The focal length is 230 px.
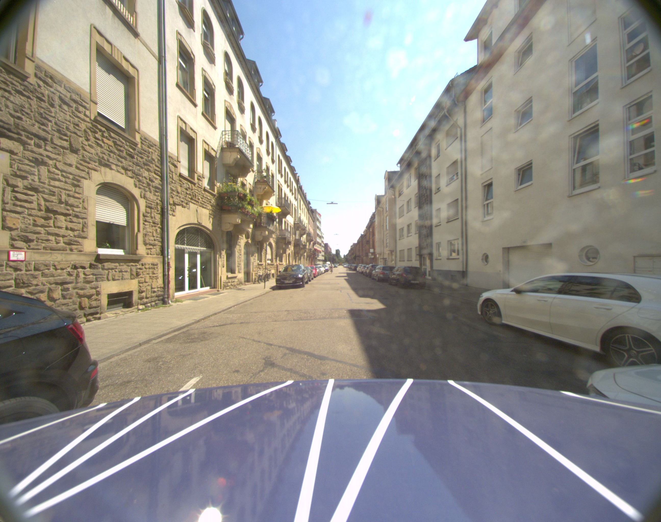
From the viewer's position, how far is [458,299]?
11.2 m

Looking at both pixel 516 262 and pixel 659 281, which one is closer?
pixel 659 281

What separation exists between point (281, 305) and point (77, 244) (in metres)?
6.09

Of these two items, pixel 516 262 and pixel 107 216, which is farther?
pixel 516 262

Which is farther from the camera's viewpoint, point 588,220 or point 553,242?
point 553,242

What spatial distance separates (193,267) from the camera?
39.1ft

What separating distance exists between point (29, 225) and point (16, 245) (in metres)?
0.47

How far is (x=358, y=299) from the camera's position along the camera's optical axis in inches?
423

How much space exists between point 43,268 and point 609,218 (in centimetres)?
1518

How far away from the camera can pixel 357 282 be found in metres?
20.5

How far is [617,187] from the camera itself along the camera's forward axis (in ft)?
23.1

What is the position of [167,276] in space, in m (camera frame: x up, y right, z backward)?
(-0.47, -6.16, -8.69)

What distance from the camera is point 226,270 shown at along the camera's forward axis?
47.1 ft

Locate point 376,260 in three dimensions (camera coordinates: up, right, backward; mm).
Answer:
(795, 10689, -55910)

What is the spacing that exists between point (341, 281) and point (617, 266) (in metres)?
16.4

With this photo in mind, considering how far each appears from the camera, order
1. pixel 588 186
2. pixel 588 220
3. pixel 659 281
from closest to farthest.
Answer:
pixel 659 281 < pixel 588 220 < pixel 588 186

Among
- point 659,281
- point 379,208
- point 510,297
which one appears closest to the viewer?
point 510,297

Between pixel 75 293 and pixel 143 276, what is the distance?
2042mm

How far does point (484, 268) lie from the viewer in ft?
43.9

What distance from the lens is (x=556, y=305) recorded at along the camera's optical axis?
4219 millimetres

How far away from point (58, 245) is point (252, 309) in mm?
5368

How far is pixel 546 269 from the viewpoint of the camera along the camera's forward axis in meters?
9.78

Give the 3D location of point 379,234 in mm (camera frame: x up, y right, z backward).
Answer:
(5757, 9250, -45198)
